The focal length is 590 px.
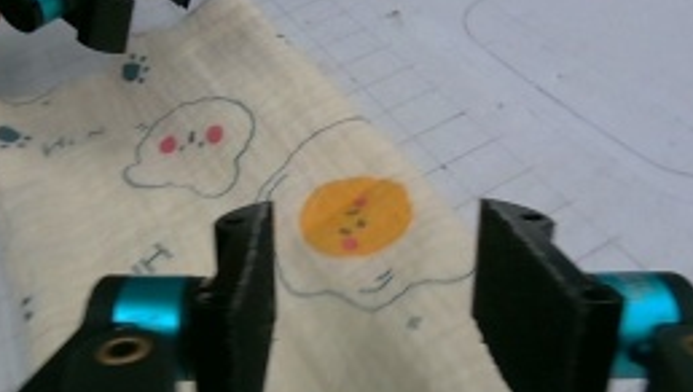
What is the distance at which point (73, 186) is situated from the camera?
0.239m

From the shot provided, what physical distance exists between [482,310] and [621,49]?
0.186m

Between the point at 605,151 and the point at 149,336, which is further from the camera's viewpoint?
the point at 605,151

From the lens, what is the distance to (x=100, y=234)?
21.9cm

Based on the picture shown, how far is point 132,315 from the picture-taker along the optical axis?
0.074 metres

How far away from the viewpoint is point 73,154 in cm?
25.2

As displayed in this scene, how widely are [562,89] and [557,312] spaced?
0.180m

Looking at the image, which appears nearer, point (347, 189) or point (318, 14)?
point (347, 189)

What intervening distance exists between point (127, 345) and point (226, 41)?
0.229 m

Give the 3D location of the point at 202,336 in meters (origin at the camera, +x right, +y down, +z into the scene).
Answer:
(-0.018, 0.018, 0.073)

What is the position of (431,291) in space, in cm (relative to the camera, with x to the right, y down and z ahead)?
(2.6, 3.0, 18.1)

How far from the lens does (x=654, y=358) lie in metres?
0.068

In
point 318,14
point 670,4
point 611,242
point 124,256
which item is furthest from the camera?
point 318,14

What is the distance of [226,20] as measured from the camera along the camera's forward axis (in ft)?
0.926

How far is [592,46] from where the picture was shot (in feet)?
0.833

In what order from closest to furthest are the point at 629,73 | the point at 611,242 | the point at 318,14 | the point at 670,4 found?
the point at 611,242, the point at 629,73, the point at 670,4, the point at 318,14

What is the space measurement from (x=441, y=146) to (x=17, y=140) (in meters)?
0.190

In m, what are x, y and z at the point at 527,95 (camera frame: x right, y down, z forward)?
(0.072, -0.040, 0.239)

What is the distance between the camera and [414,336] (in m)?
0.173

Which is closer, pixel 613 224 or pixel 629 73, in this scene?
pixel 613 224

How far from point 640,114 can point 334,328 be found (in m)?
0.141

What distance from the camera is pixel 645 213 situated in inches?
7.61

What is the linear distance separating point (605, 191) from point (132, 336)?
176mm
